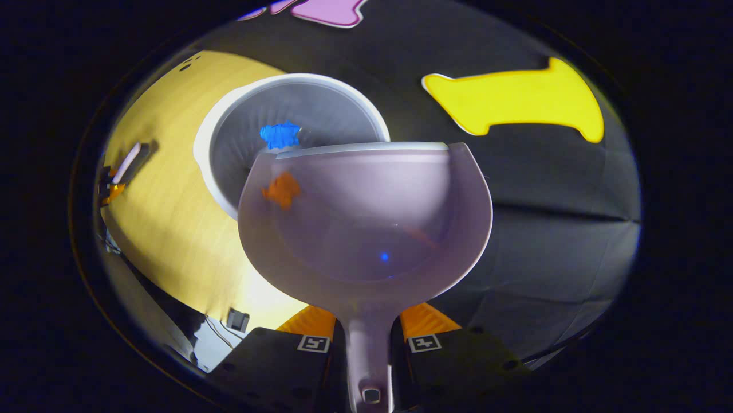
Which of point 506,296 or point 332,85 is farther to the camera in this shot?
point 506,296

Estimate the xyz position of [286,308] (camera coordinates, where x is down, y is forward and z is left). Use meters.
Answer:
(0.280, 0.372, 0.206)

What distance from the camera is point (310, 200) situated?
167mm

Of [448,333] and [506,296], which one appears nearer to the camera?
[448,333]

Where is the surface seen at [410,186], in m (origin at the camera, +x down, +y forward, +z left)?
(-0.025, 0.162, -0.039)

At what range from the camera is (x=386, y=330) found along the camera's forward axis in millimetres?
82

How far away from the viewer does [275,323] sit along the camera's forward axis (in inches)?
13.71

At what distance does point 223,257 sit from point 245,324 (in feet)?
0.602

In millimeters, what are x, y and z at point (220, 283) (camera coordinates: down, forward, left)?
(194, 293, 346)

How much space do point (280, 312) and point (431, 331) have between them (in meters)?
0.444

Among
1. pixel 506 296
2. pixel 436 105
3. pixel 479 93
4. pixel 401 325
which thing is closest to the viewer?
pixel 401 325

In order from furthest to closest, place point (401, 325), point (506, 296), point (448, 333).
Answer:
point (506, 296) → point (401, 325) → point (448, 333)

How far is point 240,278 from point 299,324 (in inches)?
14.43

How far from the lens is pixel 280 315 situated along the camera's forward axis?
0.360 meters

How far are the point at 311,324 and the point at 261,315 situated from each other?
1.348ft

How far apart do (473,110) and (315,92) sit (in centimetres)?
25.9

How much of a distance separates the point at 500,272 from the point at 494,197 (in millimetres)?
289

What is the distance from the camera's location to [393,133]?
0.379 metres

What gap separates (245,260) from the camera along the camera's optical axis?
1.105ft

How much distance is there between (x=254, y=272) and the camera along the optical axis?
34.4cm

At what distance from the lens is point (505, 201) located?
42.6cm

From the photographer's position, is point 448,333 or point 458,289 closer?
point 448,333

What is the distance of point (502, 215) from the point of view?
44.9 centimetres
